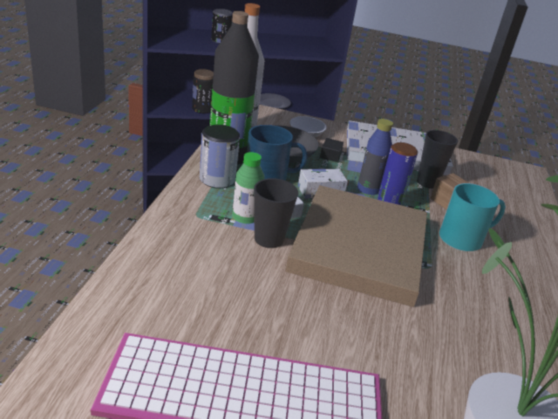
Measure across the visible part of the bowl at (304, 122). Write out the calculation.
Physical size ≈ 7.8 cm
Endpoints: (294, 118), (322, 131)
Size in the image = √((322 − 294)² + (131 − 118)²) = 31 px
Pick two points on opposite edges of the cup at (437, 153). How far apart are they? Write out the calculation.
Physical size ≈ 12.5 cm
Endpoints: (431, 188), (442, 131)
Size in the image = √((442 − 431)² + (188 − 131)²) = 58 px
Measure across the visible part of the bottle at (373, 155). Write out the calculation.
Physical size ≈ 4.6 cm
Endpoints: (365, 153), (387, 159)
Size in the image = √((387 − 365)² + (159 − 153)²) = 23 px
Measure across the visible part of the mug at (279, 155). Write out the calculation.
Physical size ≈ 11.8 cm
Endpoints: (259, 125), (291, 172)
Size in the image = √((291 − 259)² + (172 − 125)²) = 57 px
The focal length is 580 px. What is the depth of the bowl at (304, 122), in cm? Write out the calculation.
Distance from the camera = focal length × physical size ÷ size in the image = 580 × 7.8 ÷ 31 = 145.9 cm
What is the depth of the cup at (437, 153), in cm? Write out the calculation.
Distance from the camera = focal length × physical size ÷ size in the image = 580 × 12.5 ÷ 58 = 125.0 cm
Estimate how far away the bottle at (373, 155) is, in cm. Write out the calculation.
Distance from the camera = focal length × physical size ÷ size in the image = 580 × 4.6 ÷ 23 = 116.0 cm
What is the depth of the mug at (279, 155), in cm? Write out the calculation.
Distance from the camera = focal length × physical size ÷ size in the image = 580 × 11.8 ÷ 57 = 120.1 cm
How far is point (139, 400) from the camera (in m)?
0.713
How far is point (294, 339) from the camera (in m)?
0.854
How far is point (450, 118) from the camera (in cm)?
388.0
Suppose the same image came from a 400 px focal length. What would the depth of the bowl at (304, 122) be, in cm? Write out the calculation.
Distance from the camera = focal length × physical size ÷ size in the image = 400 × 7.8 ÷ 31 = 100.6 cm
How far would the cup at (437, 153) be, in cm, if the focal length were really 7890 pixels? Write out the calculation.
Distance from the camera = focal length × physical size ÷ size in the image = 7890 × 12.5 ÷ 58 = 1700.4 cm
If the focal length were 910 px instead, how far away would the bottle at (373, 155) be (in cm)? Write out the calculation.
Distance from the camera = focal length × physical size ÷ size in the image = 910 × 4.6 ÷ 23 = 182.0 cm
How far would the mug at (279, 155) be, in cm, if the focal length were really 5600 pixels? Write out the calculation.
Distance from the camera = focal length × physical size ÷ size in the image = 5600 × 11.8 ÷ 57 = 1159.3 cm
